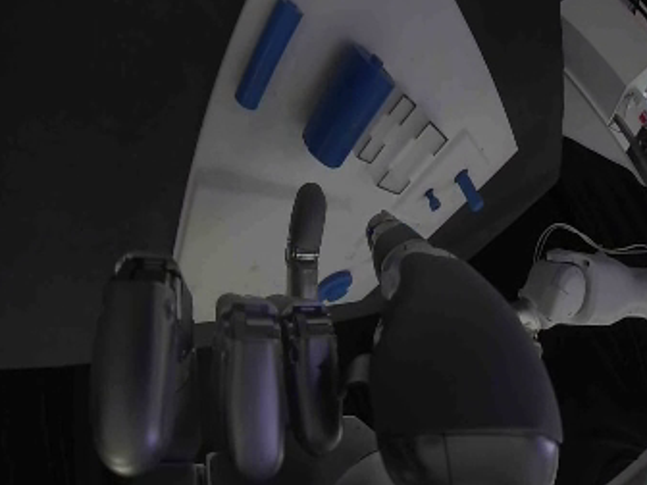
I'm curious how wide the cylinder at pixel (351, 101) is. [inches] 1.2 in
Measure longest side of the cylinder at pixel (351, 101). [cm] 6.0 cm
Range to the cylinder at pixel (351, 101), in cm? 13.5 cm
